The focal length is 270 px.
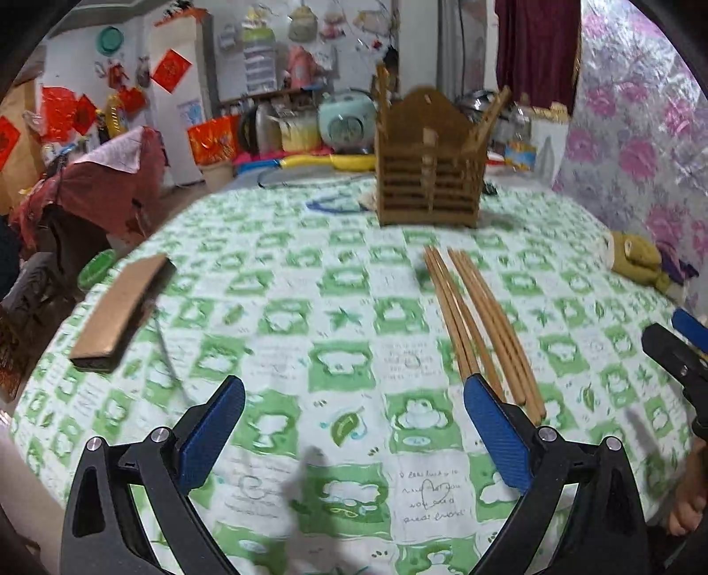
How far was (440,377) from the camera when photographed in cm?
17.4

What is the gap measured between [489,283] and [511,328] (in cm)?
7.0

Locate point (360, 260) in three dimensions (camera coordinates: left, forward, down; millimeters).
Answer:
(-5, 290, -43)

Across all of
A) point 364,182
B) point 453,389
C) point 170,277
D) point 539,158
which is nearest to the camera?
point 453,389

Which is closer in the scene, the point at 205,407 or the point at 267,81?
the point at 205,407

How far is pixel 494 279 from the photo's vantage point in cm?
26.2

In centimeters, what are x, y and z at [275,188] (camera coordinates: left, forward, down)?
(17.2, 53.5, -24.3)

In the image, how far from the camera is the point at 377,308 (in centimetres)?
23.0

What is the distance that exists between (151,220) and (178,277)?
6.318ft

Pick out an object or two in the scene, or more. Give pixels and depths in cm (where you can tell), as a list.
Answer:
- brown rectangular block (120, 310)
- slatted wooden utensil holder (427, 177): 31.5 cm

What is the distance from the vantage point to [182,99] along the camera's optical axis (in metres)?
1.47

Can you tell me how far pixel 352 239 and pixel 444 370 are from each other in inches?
8.08

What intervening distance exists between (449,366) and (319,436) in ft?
0.33

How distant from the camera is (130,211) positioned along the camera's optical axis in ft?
4.13

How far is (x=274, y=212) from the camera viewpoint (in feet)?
1.35

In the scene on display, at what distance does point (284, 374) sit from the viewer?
0.583 feet

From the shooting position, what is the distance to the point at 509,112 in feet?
2.26

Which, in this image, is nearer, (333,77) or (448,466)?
(448,466)
